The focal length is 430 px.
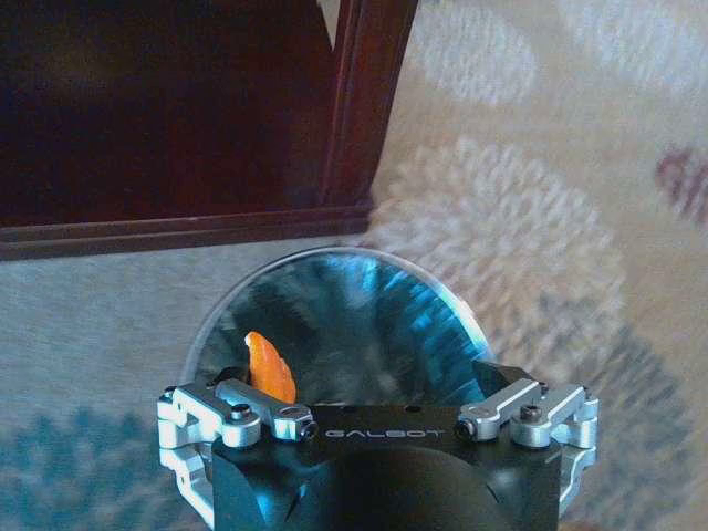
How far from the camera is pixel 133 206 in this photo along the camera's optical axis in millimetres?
522

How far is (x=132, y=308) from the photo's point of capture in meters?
0.54

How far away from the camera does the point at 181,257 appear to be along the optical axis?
57.5 centimetres

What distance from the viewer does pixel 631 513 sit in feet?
1.78

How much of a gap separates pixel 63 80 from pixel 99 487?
50.5 centimetres

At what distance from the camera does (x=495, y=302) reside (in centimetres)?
63.4

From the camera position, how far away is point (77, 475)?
0.46 metres

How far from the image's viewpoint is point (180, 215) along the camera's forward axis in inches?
20.79

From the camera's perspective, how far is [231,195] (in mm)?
547

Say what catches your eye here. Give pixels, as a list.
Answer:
- orange scrap (268, 368)

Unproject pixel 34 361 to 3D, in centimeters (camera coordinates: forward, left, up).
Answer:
(49.5, 36.3, -10.7)

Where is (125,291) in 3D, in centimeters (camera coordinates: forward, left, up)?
(54.7, 28.4, -2.9)

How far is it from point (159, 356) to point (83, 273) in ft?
0.48
